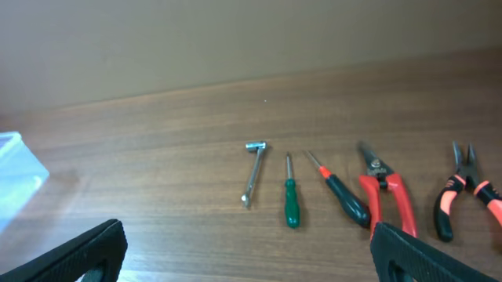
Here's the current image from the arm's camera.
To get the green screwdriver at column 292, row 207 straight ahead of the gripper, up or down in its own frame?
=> down
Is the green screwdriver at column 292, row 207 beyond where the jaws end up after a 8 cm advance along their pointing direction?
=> yes
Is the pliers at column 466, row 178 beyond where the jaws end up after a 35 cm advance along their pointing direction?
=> no
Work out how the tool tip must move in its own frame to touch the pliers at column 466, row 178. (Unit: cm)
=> right: 26.6; down: 10.1; forward: 19.2
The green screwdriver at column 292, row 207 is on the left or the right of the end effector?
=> right
